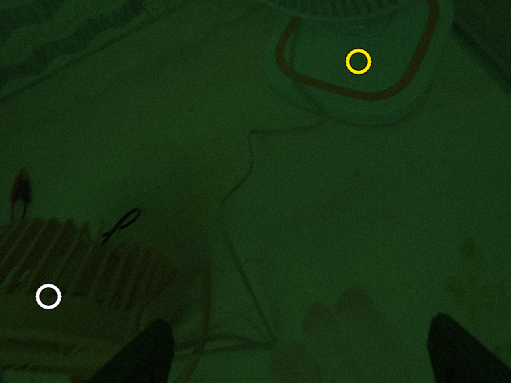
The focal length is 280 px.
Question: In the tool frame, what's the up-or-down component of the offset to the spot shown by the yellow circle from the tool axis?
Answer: Up: 2.2 inches

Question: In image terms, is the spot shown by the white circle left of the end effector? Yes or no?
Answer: Yes

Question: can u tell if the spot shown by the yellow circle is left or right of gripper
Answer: Right

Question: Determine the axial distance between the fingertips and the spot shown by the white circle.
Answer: Around 1.9 inches

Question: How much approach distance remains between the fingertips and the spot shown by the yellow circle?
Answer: Around 10.1 inches

